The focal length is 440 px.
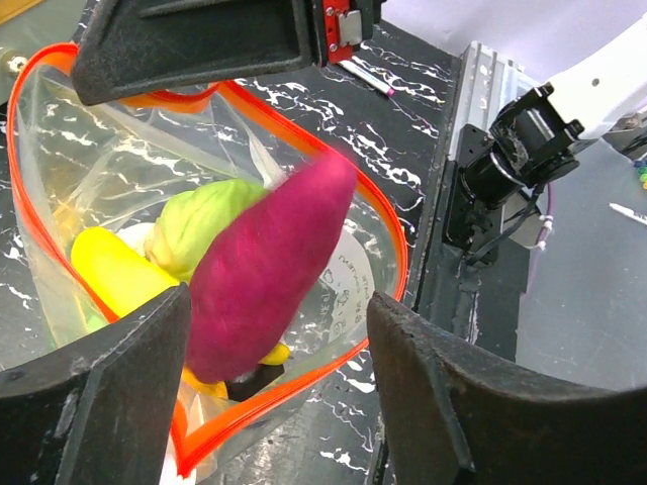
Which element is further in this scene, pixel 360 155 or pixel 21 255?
pixel 360 155

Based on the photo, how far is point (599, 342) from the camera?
1.750 feet

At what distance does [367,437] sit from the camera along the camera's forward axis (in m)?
0.379

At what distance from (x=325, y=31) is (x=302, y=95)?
415 mm

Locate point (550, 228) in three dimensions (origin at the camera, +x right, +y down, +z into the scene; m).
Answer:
(0.287, -0.017, 0.583)

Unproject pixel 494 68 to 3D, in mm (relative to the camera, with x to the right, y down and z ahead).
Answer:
(266, -273, 709)

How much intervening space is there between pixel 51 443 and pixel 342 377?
13.79 inches

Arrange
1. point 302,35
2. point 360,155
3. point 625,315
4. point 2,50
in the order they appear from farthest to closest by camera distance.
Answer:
point 625,315, point 360,155, point 2,50, point 302,35

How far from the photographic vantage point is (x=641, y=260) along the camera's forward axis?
0.630 m

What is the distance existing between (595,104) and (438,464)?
0.425 meters

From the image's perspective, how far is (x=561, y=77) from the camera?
425mm

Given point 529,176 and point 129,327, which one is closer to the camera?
point 129,327

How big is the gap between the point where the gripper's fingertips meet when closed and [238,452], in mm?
221

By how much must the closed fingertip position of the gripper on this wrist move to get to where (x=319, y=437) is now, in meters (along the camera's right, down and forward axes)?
(0.013, 0.142, 0.215)

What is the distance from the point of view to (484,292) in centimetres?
49.7

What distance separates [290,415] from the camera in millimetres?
355

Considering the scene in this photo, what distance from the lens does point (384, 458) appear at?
377 mm

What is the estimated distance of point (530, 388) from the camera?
2.89 inches

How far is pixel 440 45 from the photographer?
0.694 m

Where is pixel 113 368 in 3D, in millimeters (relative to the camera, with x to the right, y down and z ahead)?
(-42, 25, 83)

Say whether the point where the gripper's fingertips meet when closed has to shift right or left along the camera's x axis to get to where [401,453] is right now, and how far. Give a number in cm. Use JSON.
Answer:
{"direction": "right", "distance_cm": 3.5}

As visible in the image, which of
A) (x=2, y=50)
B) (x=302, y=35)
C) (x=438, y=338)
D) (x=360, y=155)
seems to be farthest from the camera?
(x=360, y=155)

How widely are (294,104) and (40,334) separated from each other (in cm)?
36.1

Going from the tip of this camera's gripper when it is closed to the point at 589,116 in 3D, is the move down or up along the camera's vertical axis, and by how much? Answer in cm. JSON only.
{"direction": "up", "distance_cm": 13.3}

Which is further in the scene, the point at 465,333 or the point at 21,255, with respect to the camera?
the point at 465,333

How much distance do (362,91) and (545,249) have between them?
0.303 m

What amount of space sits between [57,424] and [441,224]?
0.493 metres
